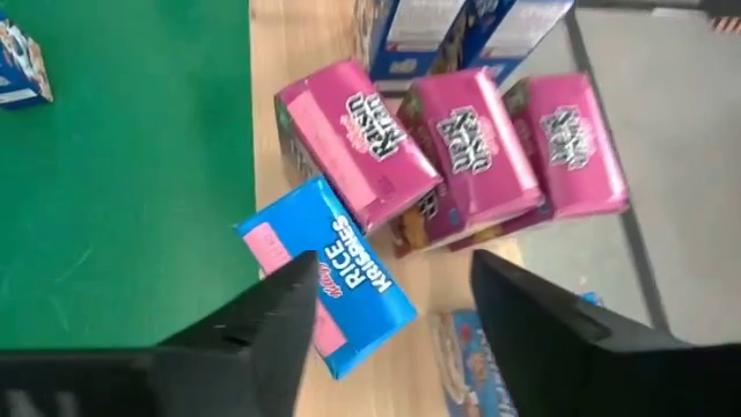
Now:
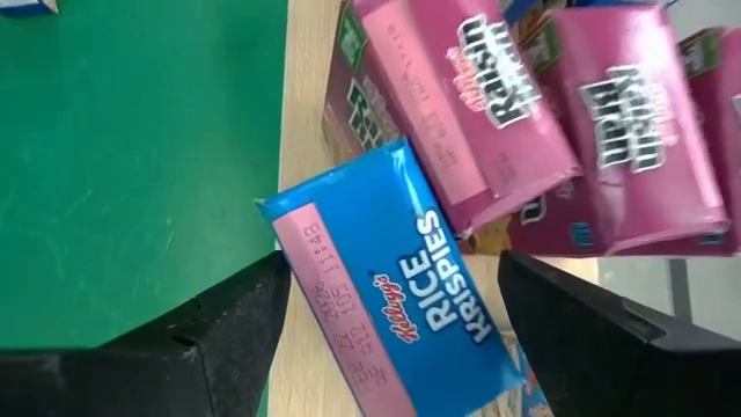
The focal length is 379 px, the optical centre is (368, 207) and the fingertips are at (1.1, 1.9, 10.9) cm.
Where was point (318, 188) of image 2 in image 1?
[270, 212]
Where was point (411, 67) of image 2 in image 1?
[320, 131]
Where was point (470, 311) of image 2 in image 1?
[374, 273]
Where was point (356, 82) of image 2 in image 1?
[293, 142]
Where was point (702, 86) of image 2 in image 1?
[526, 114]
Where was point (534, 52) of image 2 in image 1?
[411, 105]
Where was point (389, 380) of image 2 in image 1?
[327, 322]
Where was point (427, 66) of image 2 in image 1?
[329, 129]
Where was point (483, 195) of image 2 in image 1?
[374, 202]
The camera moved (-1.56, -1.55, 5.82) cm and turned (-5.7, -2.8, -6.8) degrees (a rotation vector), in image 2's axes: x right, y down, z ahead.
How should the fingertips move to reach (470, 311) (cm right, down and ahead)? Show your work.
Match in image 1: (374, 273)
Lens distortion: small
Without the rotation = (374, 273) rotated by (5.7, 2.8, 6.8) degrees = (387, 236)
Shift in x = 387 - 470 = -83 px
Pixels from centre = 387 - 368 = 19 px
Depth = (focal length * move right - pixels from centre * move ahead) / shift = (379 * (-1.56) - 19 * 5.82) / (-83) = (-591.24 - 110.58) / (-83) = -701.82 / (-83) = 8.5 cm
Right of the camera = (x - centre x) * depth / focal length = (470 - 368) * 8.5 / 379 = 2.3 cm
Down from the camera = (y - centre y) * depth / focal length = (311 - 207) * 8.5 / 379 = 2.3 cm
From the fingertips = (right, down, depth) - fingertips = (2.3, 2.3, 8.5) - (1.1, 1.9, 10.9) = (1.2, 0.4, -2.4) cm
Between the fingers? yes
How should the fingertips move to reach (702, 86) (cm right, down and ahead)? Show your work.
Match in image 1: (526, 114)
Lens distortion: small
Without the rotation = (526, 114) rotated by (5.7, 2.8, 6.8) degrees = (566, 92)
Shift in x = 566 - 702 = -136 px
Pixels from centre = 566 - 368 = 198 px
Depth = (focal length * move right - pixels from centre * move ahead) / shift = (379 * (-1.56) - 198 * 5.82) / (-136) = (-591.24 - 1152.36) / (-136) = -1743.6 / (-136) = 12.8 cm
Right of the camera = (x - centre x) * depth / focal length = (702 - 368) * 12.8 / 379 = 11.3 cm
Down from the camera = (y - centre y) * depth / focal length = (86 - 207) * 12.8 / 379 = -4.1 cm
From the fingertips = (right, down, depth) - fingertips = (11.3, -4.1, 12.8) - (1.1, 1.9, 10.9) = (10.2, -6.0, 1.9) cm
Between the fingers? no
